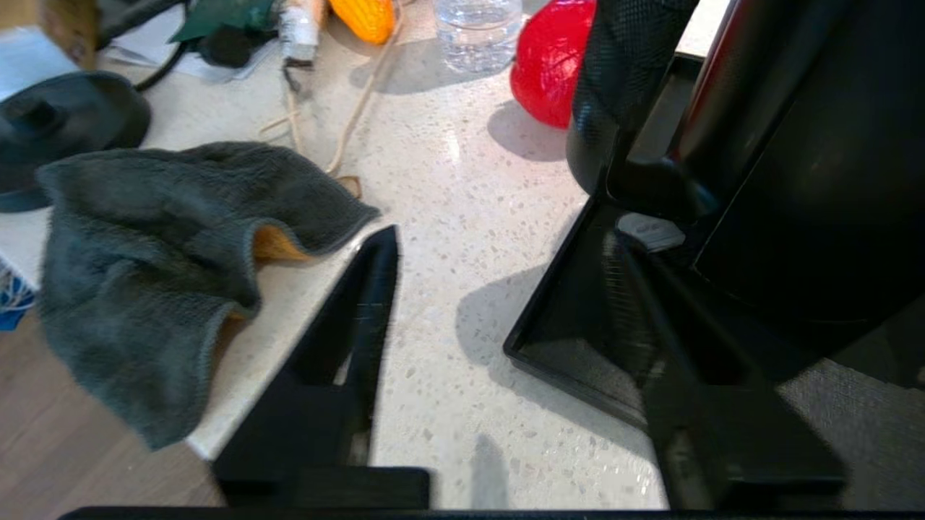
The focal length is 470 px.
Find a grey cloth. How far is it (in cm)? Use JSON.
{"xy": [159, 239], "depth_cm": 25.3}
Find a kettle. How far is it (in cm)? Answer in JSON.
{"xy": [796, 159], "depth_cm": 16.4}
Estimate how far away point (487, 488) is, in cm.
19.7
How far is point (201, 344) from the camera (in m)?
0.219
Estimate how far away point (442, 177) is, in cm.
29.3
